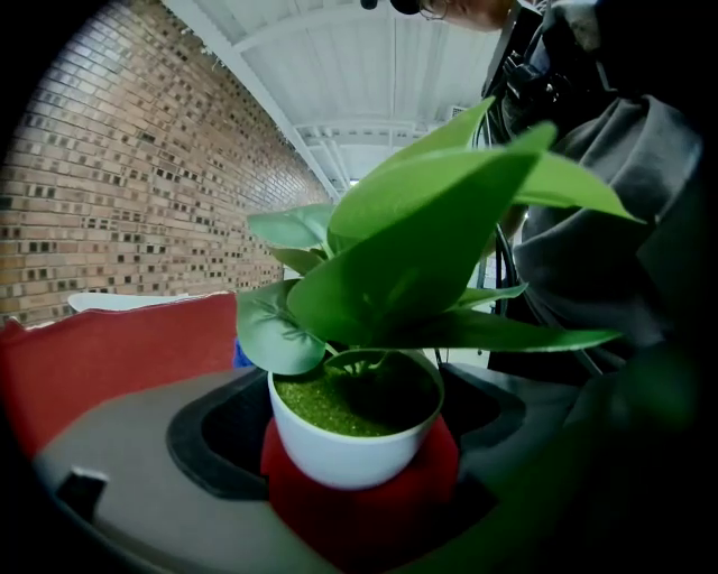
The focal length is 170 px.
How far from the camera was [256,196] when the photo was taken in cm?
172.1

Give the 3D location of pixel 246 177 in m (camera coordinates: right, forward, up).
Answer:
(-1.250, 1.483, 1.167)

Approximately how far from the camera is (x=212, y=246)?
127.2cm

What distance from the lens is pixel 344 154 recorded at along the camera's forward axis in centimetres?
304.5

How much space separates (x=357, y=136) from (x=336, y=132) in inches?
15.58

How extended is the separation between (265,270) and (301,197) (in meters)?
1.530

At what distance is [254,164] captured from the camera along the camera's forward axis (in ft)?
5.025

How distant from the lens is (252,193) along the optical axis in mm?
1652

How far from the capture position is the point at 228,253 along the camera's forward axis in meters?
1.485

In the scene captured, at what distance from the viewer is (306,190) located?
2.935 metres

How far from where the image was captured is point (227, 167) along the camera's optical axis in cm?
120.4

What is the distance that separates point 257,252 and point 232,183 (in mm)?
875

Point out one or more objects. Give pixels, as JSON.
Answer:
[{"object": "white flower pot", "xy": [355, 438]}]

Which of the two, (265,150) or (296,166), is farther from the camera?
(296,166)

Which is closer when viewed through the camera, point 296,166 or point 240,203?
point 240,203

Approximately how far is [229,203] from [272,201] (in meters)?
0.749

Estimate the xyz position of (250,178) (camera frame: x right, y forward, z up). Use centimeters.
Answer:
(-124.2, 155.5, 119.5)
